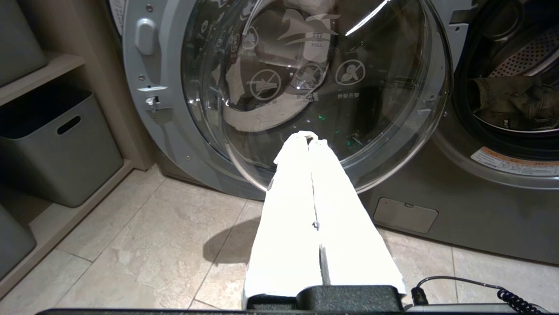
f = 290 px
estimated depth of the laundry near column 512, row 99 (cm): 75
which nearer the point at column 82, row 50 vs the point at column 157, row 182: point at column 82, row 50
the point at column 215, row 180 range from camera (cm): 55
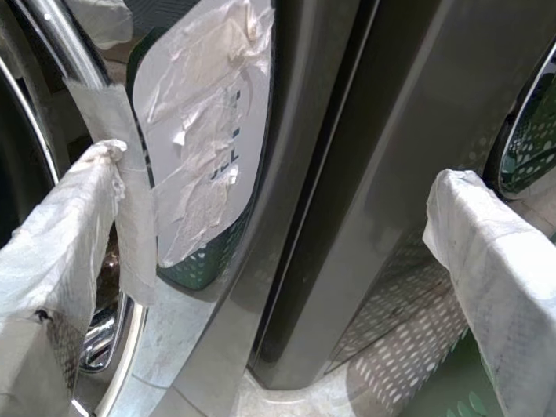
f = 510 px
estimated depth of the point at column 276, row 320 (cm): 50
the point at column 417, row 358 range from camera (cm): 67
